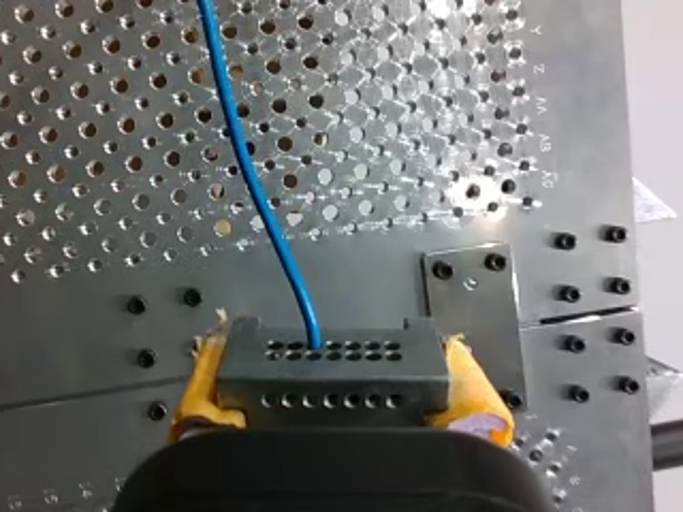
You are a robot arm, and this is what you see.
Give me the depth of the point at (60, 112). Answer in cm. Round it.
33 centimetres.
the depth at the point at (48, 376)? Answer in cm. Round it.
35 centimetres.
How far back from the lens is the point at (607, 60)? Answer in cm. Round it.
36 centimetres.
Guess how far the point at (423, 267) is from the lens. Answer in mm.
361 millimetres.
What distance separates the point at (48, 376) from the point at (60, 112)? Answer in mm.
142 millimetres.
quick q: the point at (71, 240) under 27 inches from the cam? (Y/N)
Y.
